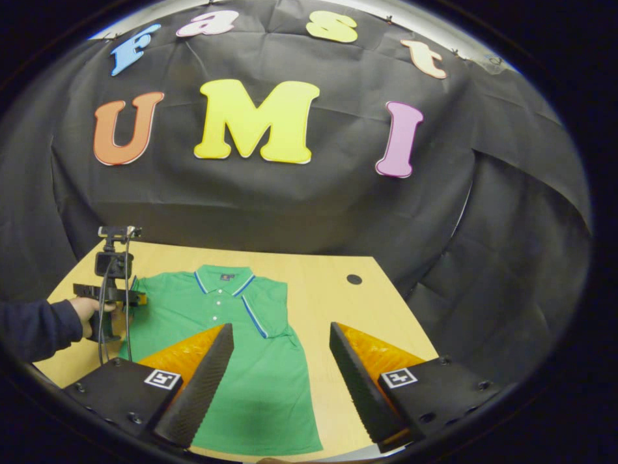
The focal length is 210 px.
**How far does the camera sit from the surface at (156, 296)? Report lengths in centimetres. Just the number.**
41

**please estimate depth for the surface at (341, 96)
Report lengths in centimetres. Just the number.**
52

**From the camera's viewpoint, is the surface at (348, 266) closer in than the surface at (279, 159)?**
no

**I need to know which is nearer the camera, the surface at (329, 161) or the surface at (447, 223).**
surface at (329, 161)

**From where this photo was taken, how far away is the surface at (310, 281)? Report lengths in centimetres. Just the number.**
63

**How far would I have to move to get from the surface at (279, 159) to the surface at (310, 281) in a straight line? Report lengths in centimetres. Just the number.**
43

